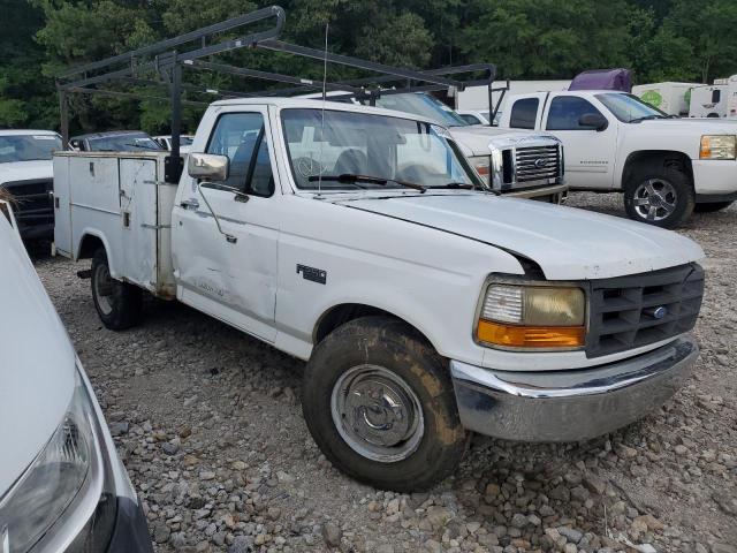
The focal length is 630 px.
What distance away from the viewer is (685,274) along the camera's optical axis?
9.67 feet

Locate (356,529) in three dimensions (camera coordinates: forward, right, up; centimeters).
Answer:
(275, -5, -110)

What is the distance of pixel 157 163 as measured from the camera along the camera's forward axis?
14.6 feet

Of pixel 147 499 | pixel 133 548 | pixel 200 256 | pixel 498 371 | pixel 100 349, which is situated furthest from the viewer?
pixel 100 349

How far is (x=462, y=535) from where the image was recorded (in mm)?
2719

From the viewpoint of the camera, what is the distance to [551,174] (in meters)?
7.86

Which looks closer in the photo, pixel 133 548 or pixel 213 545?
pixel 133 548

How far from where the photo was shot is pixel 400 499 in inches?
114

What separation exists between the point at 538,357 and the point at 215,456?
182 cm

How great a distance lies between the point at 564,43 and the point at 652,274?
31.8 meters

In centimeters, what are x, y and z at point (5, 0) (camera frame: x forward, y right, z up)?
(3347, -1917, 1455)

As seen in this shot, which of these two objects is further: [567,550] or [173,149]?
[173,149]

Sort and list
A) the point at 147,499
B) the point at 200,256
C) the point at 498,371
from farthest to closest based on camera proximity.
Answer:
the point at 200,256 → the point at 147,499 → the point at 498,371

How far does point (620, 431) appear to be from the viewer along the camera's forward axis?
353 cm

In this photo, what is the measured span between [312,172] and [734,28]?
3797 cm

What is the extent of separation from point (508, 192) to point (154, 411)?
4.80m

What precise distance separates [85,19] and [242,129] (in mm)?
27494

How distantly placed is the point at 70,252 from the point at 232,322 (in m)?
2.64

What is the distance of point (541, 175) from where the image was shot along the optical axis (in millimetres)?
7719

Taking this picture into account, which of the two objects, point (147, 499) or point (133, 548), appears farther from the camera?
point (147, 499)

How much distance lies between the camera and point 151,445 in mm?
3475

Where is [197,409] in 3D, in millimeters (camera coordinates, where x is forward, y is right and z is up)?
(3895, -1050, -817)

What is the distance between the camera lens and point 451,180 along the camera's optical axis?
13.5 feet
